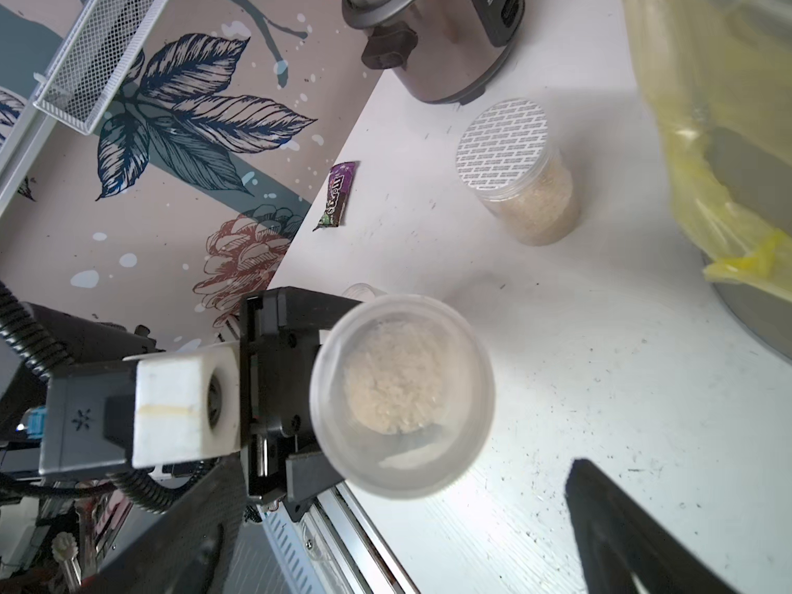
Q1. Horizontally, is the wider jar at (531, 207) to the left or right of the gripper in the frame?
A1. Right.

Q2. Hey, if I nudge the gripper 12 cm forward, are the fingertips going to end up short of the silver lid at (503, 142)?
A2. Yes.

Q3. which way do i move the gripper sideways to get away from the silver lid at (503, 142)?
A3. Left.

